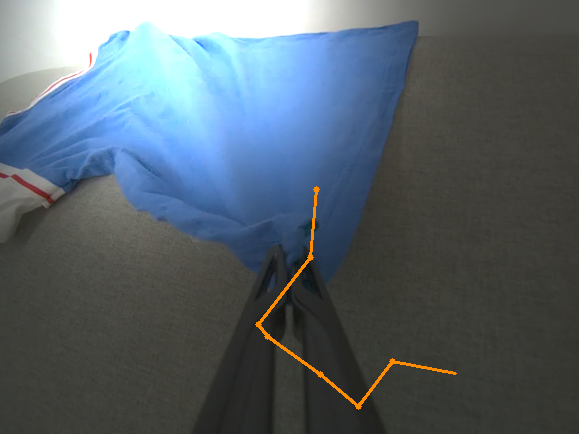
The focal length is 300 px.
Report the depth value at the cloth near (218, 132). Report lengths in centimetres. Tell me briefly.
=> Its depth is about 22.5cm.
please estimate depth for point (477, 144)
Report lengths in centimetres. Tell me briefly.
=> I'd estimate 19.7cm.
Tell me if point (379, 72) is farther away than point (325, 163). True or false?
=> true
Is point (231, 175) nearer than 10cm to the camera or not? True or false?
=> false
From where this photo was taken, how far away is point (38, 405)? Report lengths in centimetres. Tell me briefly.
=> Looks like 18.6cm.
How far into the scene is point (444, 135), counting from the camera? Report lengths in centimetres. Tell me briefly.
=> About 20.6cm from the camera.
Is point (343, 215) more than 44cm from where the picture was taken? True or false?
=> false
